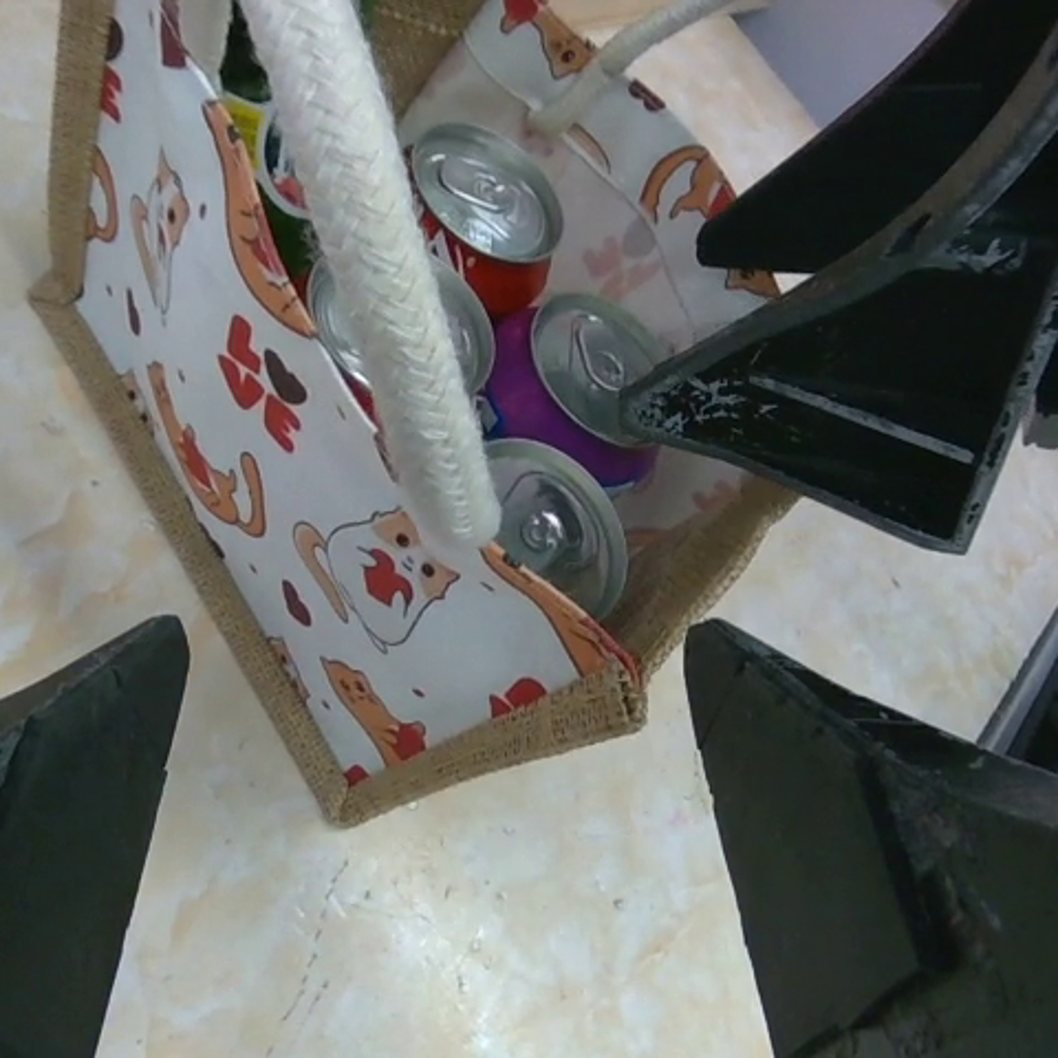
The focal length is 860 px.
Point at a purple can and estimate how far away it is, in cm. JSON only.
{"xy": [574, 351], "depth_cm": 25.3}
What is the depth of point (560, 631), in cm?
17.0
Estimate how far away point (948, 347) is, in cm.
16.0
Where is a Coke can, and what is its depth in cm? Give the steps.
Position in the image: (490, 208)
Edges: (420, 142), (548, 275)
Size in pixels = √((548 − 420)² + (275 − 142)²) = 185 px
True size ≈ 5.5 cm
Distance = focal length × true size / size in pixels = 860 × 5.5 / 185 = 25.6 cm
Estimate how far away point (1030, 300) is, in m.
0.147
